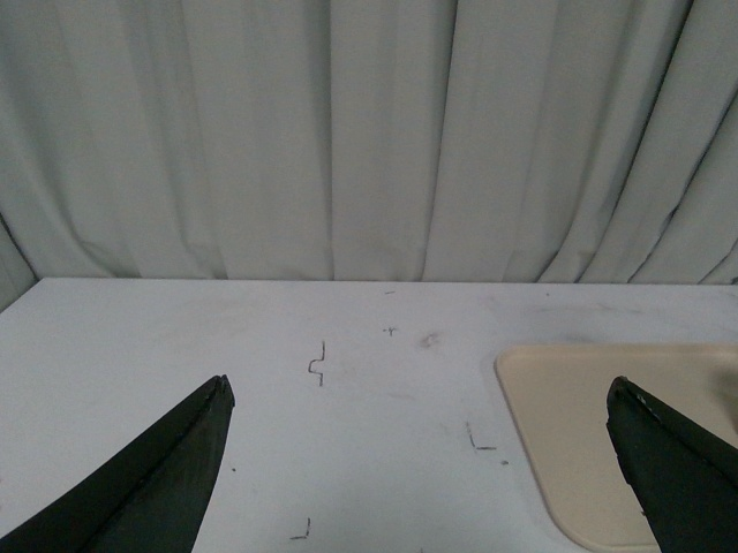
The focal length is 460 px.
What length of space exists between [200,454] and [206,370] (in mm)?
417

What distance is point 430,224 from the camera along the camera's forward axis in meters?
0.561

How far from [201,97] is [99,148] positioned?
13.0 cm

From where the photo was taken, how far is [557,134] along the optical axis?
0.504m

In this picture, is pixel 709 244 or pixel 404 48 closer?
pixel 404 48

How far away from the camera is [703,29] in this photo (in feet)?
1.412

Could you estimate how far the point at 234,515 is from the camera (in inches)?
13.38

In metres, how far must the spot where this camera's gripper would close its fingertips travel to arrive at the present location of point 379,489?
0.294

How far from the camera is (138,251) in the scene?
1.930 ft

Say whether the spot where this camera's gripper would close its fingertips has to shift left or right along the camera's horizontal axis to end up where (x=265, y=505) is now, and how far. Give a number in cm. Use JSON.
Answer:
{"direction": "left", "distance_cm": 8.7}

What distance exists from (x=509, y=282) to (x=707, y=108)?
0.288 m

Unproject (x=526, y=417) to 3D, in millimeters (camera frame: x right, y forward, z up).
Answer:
(146, 424, -124)

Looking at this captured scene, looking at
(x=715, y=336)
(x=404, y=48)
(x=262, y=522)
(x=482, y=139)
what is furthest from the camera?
(x=715, y=336)

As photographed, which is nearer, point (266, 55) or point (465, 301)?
point (266, 55)

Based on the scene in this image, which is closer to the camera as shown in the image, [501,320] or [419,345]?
[419,345]

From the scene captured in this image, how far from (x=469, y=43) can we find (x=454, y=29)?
0.019 meters

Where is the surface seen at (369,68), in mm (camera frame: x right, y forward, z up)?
(1, 453, 212)

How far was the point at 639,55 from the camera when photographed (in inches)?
17.63

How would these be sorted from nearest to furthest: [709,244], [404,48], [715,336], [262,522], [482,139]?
1. [262,522]
2. [404,48]
3. [482,139]
4. [715,336]
5. [709,244]

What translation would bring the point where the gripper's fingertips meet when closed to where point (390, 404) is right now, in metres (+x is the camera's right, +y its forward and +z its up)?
(0.012, 0.336, -0.094)

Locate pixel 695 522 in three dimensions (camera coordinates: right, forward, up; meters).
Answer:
(0.055, 0.077, -0.040)

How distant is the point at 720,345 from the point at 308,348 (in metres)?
0.458

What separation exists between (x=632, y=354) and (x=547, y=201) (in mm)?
199

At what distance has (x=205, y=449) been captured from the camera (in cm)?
8.7

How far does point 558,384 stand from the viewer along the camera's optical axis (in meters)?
0.462

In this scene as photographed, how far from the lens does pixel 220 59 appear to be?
17.58 inches

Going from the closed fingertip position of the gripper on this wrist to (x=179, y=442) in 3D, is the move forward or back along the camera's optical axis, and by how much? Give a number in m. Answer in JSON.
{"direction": "back", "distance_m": 0.025}
